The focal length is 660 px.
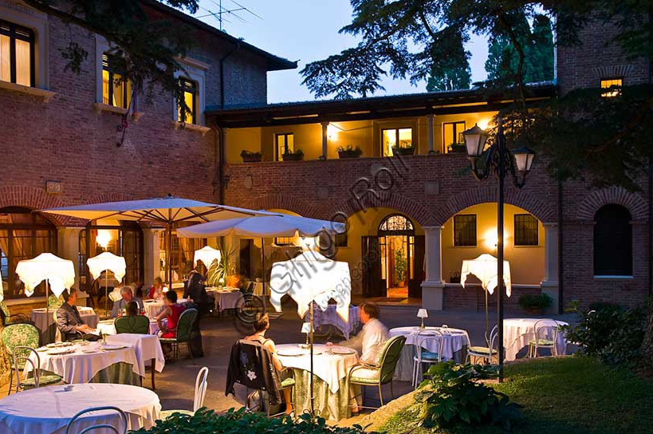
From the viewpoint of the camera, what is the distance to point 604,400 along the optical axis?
6.25m

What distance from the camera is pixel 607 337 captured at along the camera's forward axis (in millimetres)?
8393

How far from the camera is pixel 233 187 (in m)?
21.5

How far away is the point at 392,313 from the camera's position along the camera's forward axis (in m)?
18.9

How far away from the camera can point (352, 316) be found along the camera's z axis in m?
14.0

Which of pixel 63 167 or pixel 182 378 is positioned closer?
pixel 182 378

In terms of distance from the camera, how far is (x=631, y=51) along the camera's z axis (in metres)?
6.04

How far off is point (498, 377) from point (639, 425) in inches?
81.4

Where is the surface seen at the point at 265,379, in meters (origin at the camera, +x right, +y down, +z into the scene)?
(-0.73, 1.94, 7.85)

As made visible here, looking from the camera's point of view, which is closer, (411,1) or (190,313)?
(411,1)

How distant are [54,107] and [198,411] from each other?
1386cm

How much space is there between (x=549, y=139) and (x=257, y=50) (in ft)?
53.2

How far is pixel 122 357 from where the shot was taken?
856 centimetres

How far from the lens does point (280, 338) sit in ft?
47.0

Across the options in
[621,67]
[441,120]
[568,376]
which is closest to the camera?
[568,376]

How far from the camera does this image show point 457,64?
9.71 metres

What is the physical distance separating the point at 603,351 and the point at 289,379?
3.87 m

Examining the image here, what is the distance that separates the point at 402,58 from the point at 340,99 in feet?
31.0

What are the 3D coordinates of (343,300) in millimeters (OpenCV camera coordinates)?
(196, 976, 7729)

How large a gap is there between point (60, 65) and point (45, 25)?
3.18 feet

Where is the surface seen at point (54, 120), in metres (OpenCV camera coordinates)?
(-6.51, -2.30, 15.87)

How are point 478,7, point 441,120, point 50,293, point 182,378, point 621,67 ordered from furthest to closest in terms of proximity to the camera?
point 441,120
point 621,67
point 50,293
point 182,378
point 478,7

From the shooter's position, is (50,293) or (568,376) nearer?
(568,376)
